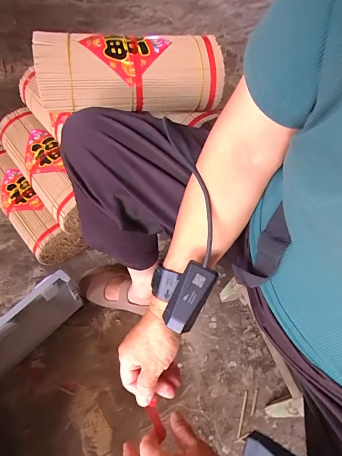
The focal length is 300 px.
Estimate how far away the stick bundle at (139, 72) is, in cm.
54.9
